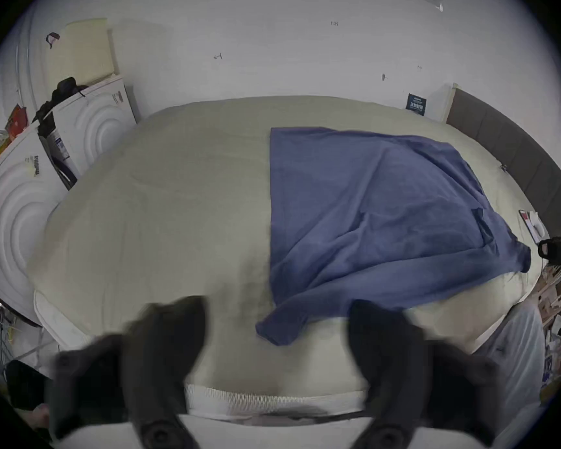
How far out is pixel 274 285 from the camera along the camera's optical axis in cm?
19.8

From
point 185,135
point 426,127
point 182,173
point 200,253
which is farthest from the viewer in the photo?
point 426,127

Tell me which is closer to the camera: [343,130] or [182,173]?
[182,173]

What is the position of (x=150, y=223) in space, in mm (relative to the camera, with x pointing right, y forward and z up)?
(-219, 262, 1)

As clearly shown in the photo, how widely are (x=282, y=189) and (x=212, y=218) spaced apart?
0.123m

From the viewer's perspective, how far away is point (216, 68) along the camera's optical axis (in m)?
0.750

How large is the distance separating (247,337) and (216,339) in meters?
0.035

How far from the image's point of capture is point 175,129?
54.4cm

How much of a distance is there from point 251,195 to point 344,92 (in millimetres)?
1033

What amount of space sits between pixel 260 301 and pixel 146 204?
0.283m

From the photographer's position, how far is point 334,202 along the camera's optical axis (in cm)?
27.6

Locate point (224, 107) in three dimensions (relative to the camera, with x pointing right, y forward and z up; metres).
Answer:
(-0.259, 0.711, 0.541)

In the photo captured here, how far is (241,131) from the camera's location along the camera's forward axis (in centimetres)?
47.4

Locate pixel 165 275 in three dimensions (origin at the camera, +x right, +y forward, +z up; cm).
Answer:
(-15.3, 20.9, -6.8)

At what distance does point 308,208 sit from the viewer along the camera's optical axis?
0.891 ft

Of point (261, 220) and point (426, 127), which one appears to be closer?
point (261, 220)

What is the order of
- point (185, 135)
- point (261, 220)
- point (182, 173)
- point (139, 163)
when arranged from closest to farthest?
point (261, 220) < point (182, 173) < point (139, 163) < point (185, 135)

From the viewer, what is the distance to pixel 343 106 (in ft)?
2.326

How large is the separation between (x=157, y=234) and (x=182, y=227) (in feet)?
0.153

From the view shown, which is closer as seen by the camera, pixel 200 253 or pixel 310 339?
pixel 310 339

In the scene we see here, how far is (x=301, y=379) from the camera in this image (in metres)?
0.137

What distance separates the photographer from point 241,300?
7.57 inches

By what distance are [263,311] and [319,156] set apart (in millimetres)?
311
